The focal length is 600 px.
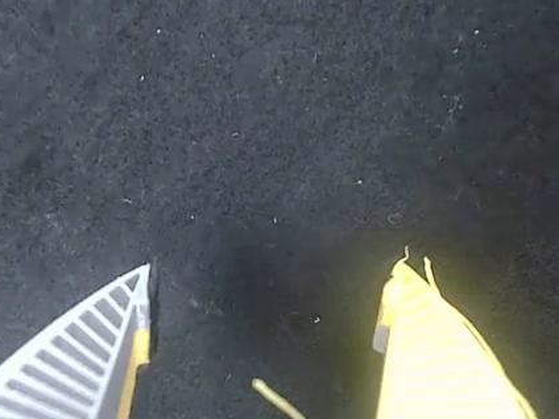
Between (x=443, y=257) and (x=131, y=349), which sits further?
(x=443, y=257)

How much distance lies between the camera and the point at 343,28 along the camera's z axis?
0.508 feet

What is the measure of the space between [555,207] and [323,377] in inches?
3.01

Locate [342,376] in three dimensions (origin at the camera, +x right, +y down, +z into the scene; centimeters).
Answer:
(1.7, 4.5, 16.5)

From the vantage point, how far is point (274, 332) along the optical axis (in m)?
0.16

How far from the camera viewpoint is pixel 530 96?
16.3 centimetres

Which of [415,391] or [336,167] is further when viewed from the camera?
[336,167]

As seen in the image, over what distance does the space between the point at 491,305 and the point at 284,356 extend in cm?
5.7

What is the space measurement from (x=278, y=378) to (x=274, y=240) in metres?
0.04

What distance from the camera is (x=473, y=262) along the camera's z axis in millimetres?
166

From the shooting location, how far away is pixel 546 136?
0.541ft

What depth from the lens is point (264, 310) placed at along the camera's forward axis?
0.526 feet

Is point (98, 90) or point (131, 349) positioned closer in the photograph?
point (131, 349)

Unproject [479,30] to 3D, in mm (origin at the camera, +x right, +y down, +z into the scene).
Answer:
(51, -46, 160)

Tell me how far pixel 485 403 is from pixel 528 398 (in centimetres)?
9.3

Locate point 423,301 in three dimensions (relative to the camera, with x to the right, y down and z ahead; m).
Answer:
(0.027, 0.017, 0.118)

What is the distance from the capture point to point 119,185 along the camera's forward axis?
15.2cm

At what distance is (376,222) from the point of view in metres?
0.16

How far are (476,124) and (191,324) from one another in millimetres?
91

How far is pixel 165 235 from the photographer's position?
15.5cm

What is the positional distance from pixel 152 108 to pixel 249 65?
1.08 inches
